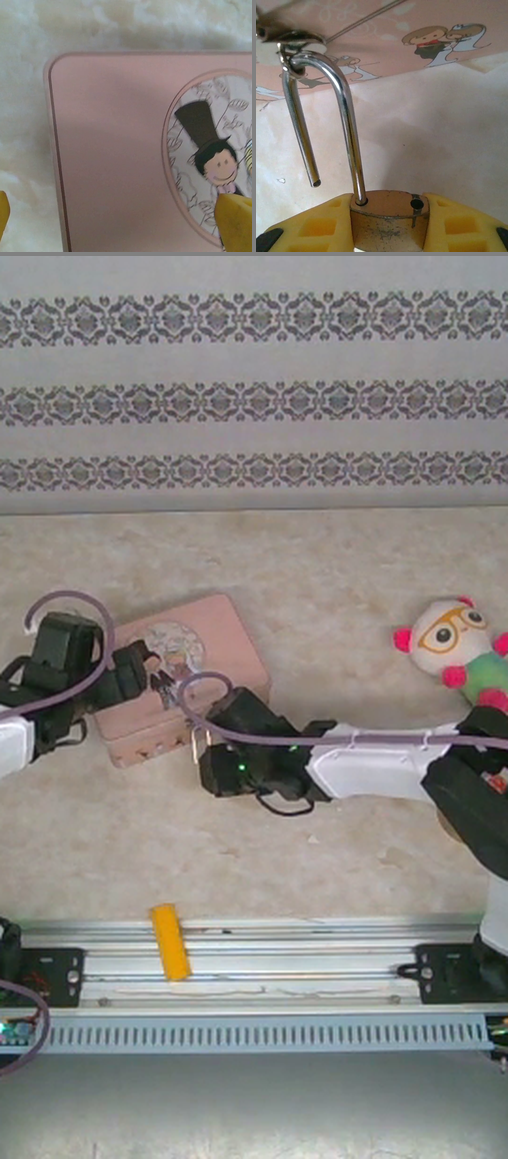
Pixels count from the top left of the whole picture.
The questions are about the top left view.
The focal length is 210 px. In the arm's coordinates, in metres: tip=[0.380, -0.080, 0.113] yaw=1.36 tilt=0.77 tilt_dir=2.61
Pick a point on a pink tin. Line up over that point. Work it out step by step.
Pink tin: pixel (113, 131)
Going straight down, the gripper lands at: (104, 200)
Offset right in the image ≈ 0.004 m
Offset up in the image ≈ 0.037 m
Image right, in the arm's axes = (cos(yaw), sin(yaw)) = (cos(1.36), sin(1.36)) = (0.209, 0.978)
Image up, in the arm's axes = (-sin(yaw), cos(yaw)) = (-0.978, 0.209)
Move = offset right * image right + offset up * image up = 0.004 * (0.209, 0.978) + 0.037 * (-0.978, 0.209) = (-0.035, 0.012) m
Target = tip + move = (0.380, -0.080) + (-0.035, 0.012) = (0.345, -0.068) m
Length of the move = sqrt((-0.035)^2 + 0.012^2) = 0.037 m
Lined up to begin with (within 0.02 m)? 0.037 >= 0.02, so no
